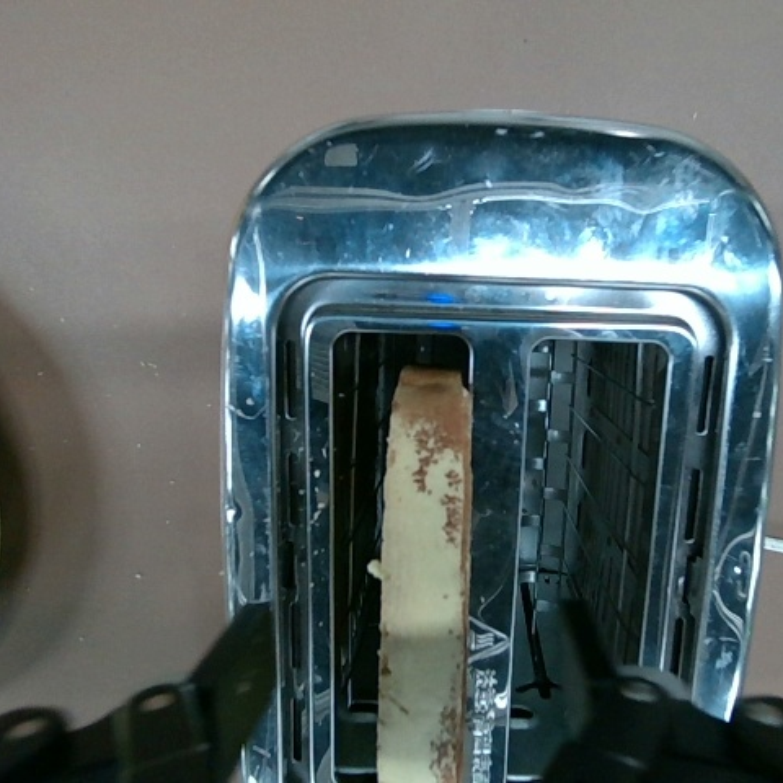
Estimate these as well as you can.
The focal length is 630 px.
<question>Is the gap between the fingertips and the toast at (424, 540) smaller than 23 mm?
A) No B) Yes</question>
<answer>A) No</answer>
